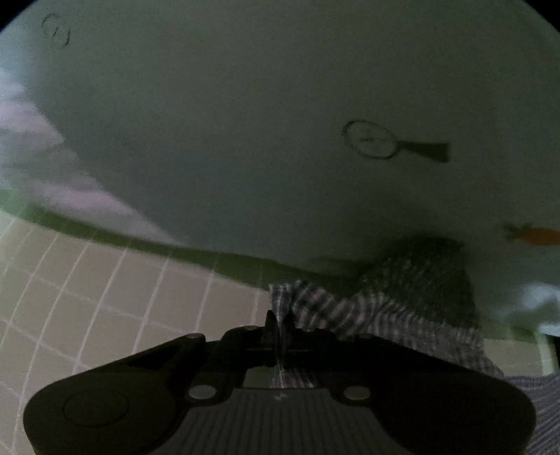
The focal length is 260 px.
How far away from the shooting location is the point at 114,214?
0.536 feet

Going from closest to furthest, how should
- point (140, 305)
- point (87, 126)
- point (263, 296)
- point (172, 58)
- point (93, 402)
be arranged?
1. point (93, 402)
2. point (172, 58)
3. point (87, 126)
4. point (140, 305)
5. point (263, 296)

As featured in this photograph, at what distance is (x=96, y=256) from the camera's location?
0.569 ft

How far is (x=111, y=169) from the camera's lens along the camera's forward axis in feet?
0.440

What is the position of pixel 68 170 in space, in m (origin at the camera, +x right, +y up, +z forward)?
(-0.145, 0.051, 0.131)

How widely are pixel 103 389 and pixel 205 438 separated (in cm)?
3.2

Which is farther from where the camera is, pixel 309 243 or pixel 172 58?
pixel 309 243

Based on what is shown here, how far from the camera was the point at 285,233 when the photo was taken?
17.7 cm

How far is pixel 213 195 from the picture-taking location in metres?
0.151

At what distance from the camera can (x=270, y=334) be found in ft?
0.331

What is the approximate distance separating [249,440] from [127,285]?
0.549 ft

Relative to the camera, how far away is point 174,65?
8.3 cm

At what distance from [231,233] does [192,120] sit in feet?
0.285

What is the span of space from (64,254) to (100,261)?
0.038m

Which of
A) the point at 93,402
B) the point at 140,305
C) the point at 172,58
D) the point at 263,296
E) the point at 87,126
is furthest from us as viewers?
the point at 263,296

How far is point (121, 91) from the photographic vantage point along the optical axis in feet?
0.301

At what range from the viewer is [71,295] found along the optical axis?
0.482 ft

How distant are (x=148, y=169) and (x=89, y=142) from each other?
1.75 inches

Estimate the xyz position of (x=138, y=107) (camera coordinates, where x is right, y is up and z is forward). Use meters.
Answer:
(-0.067, 0.066, 0.100)

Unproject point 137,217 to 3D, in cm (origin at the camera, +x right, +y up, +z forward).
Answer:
(-10.1, 1.9, 16.7)

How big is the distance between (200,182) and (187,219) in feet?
0.118

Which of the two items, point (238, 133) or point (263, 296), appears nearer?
point (238, 133)
